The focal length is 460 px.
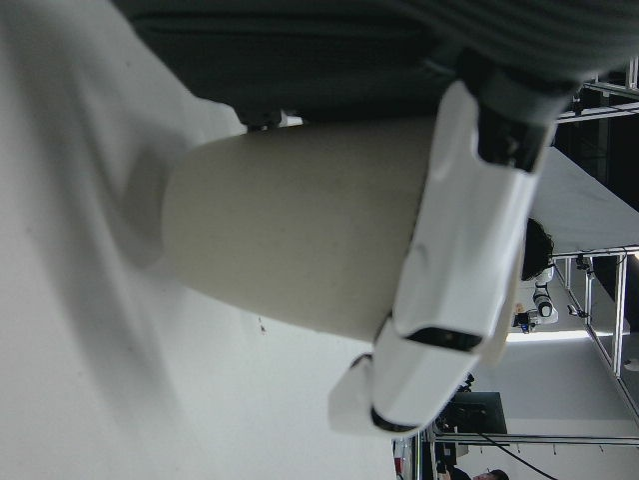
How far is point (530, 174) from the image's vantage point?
0.243 feet

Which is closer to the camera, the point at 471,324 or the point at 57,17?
the point at 471,324

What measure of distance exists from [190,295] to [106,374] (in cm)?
5.3

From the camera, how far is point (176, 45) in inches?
3.22

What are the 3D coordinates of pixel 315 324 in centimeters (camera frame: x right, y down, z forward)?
(-0.2, 2.3, 12.5)

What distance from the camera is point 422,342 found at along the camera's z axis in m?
0.088

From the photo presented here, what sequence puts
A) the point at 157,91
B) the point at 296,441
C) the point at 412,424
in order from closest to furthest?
1. the point at 412,424
2. the point at 157,91
3. the point at 296,441

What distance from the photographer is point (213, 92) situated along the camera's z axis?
97mm

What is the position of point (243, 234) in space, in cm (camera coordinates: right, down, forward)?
(-2.1, -0.1, 12.4)

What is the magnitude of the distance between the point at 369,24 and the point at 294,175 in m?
0.051

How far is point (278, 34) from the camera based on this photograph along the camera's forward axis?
0.076 m

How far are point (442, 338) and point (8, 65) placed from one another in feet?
0.404

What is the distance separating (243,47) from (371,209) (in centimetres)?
4.6

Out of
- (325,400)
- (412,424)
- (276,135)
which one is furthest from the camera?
(325,400)

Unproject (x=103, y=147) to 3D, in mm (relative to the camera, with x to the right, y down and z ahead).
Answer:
(-69, -29, 147)

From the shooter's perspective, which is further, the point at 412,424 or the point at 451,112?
the point at 412,424

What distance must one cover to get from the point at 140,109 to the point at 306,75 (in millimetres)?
103

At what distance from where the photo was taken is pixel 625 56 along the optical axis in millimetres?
61

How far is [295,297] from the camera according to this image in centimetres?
12.1

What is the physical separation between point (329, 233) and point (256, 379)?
157 millimetres

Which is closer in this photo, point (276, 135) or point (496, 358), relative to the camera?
point (496, 358)

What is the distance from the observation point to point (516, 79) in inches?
2.64

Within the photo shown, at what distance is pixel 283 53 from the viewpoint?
8.1 cm
